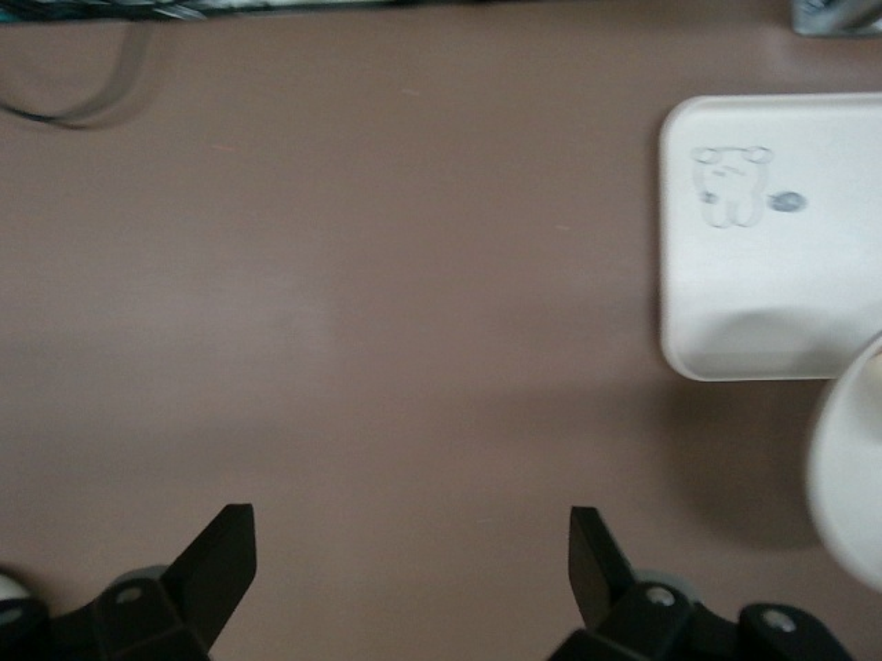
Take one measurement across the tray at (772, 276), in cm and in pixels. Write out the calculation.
Actual size ≈ 22.4 cm
Edge pixels: (770, 95), (770, 379)
Size in the image = 379 - 95 = 284 px
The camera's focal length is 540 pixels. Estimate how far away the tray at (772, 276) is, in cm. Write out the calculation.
Distance = focal length · actual size / size in the image = 540 · 22.4 / 284 = 42.6 cm
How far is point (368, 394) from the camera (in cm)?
42.9
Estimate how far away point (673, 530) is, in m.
0.435
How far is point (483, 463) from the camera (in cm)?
43.2
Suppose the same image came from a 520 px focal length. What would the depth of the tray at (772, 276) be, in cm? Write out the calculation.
Distance = focal length · actual size / size in the image = 520 · 22.4 / 284 = 41.0 cm
